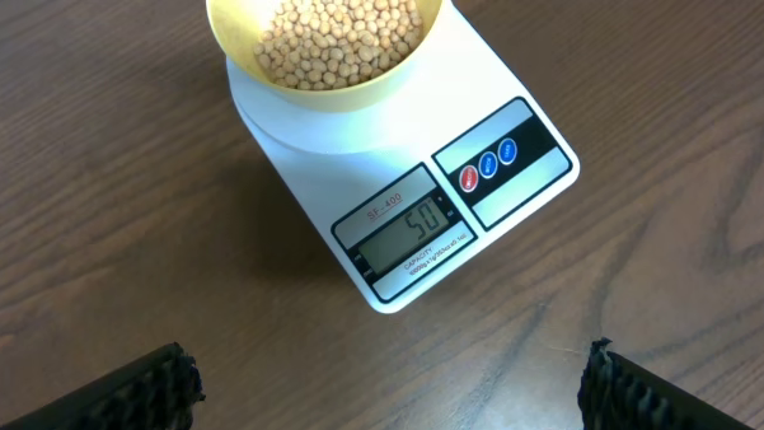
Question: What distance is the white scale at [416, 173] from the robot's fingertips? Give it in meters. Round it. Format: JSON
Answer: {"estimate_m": 0.16}

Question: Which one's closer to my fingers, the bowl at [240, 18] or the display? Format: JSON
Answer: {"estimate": "display"}

